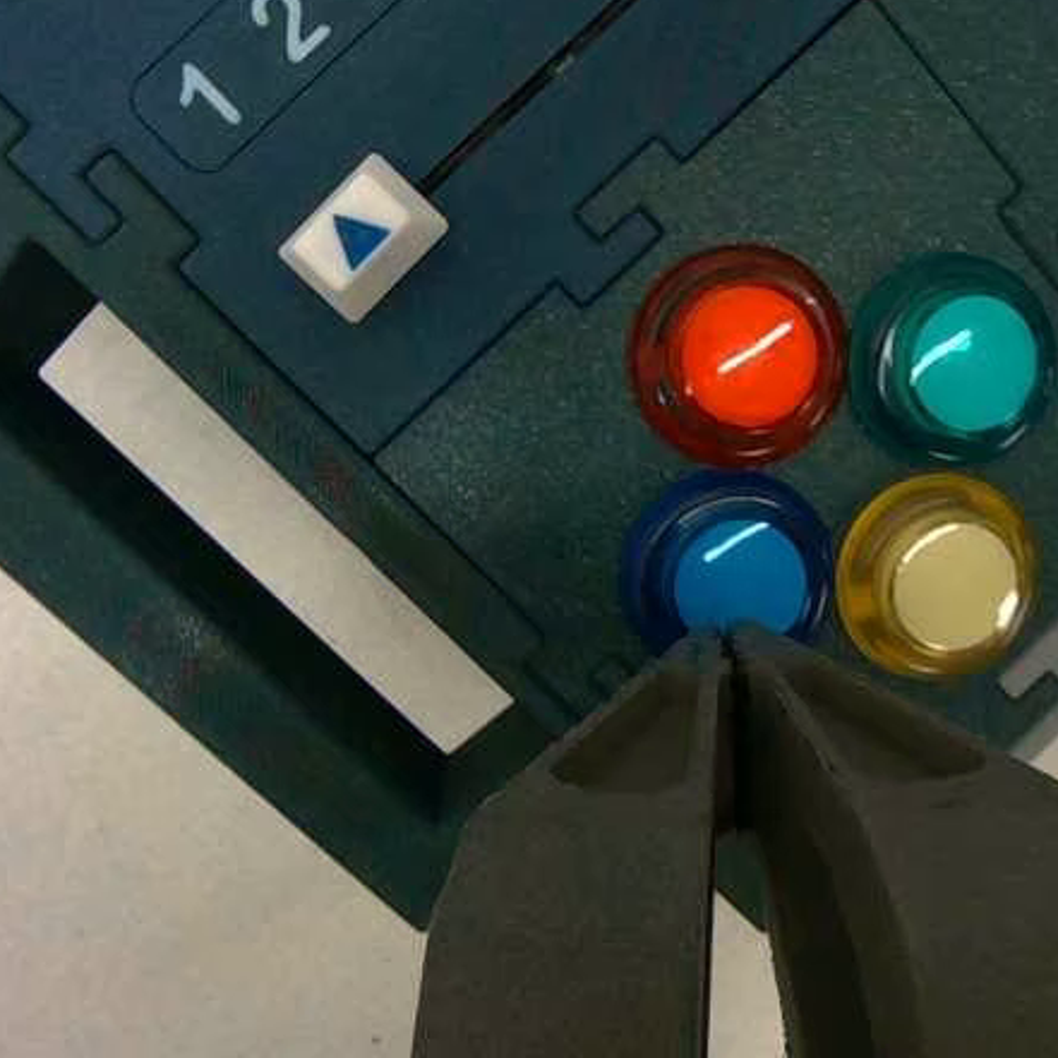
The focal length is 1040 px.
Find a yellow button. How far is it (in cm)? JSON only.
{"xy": [939, 576], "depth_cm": 15.8}
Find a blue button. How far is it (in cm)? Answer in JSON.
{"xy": [737, 567], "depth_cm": 15.3}
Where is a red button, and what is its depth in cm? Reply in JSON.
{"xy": [737, 351], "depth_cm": 14.8}
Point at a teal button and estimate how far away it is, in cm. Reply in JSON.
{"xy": [953, 356], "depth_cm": 15.2}
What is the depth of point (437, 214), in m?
0.142
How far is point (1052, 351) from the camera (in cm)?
16.0
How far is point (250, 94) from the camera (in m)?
0.142
